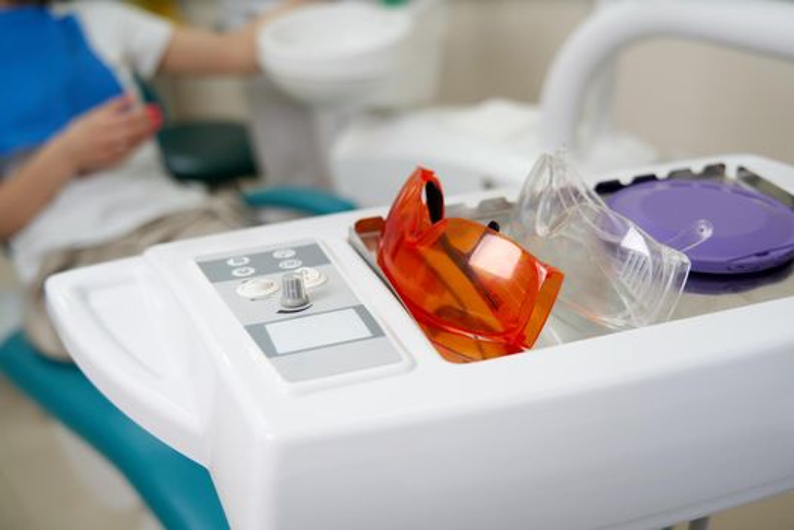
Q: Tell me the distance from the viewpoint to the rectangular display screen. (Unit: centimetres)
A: Around 89.1 cm
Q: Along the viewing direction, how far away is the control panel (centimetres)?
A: Around 91.7 cm
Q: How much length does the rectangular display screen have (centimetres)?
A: Around 6.2 cm
